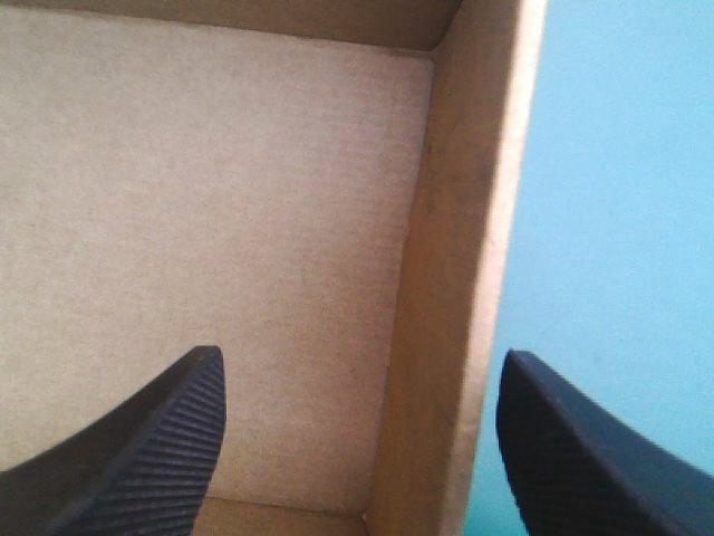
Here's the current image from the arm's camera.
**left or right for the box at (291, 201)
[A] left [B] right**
[A] left

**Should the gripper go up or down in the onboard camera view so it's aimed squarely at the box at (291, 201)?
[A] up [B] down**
[A] up

